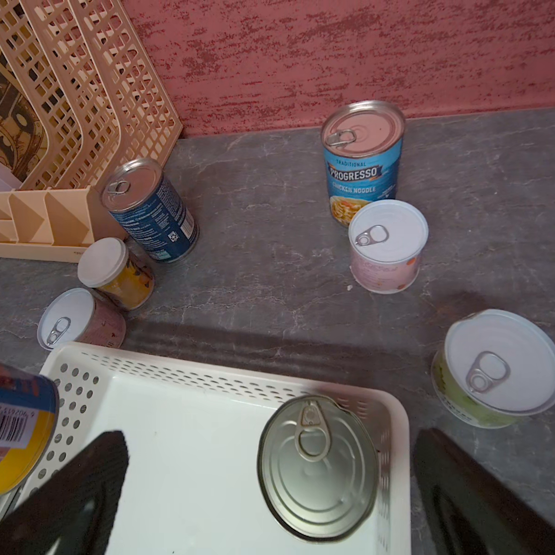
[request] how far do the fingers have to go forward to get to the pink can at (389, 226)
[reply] About 245 mm
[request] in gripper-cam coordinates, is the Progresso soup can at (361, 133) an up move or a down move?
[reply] Up
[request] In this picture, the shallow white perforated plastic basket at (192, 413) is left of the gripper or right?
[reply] Left
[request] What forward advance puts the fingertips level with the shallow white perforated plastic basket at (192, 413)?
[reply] About 173 mm
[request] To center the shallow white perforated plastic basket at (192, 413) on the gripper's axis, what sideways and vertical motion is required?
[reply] 80 mm left; 187 mm down
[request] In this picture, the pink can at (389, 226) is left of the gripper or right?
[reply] Right
